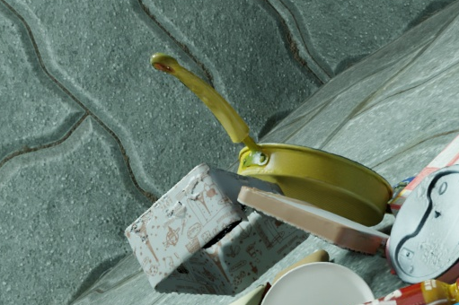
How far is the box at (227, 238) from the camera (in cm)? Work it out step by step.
Opposite edges: (152, 286), (274, 184)
Physical span ~ 17.1 cm
Apparent span = sqrt((274 - 152)**2 + (286 - 184)**2) = 159 px
Focal length ~ 820 px
Distance = focal length * physical span / apparent span = 820 * 17.1 / 159 = 88.2 cm
